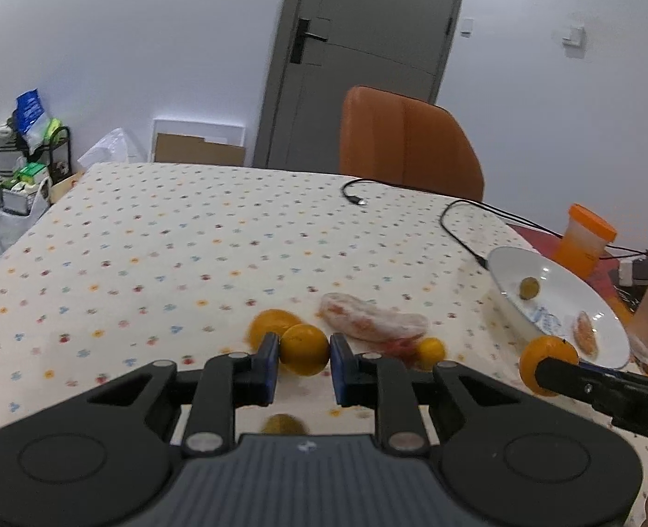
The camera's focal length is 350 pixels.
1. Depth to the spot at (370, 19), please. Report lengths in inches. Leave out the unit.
54.1
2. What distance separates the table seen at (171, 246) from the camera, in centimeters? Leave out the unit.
29.7
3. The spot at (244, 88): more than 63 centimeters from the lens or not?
Yes
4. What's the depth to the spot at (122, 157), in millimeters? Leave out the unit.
1301
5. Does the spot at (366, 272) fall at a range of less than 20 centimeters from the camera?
No
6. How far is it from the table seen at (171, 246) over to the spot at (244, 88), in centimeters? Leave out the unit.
145.0
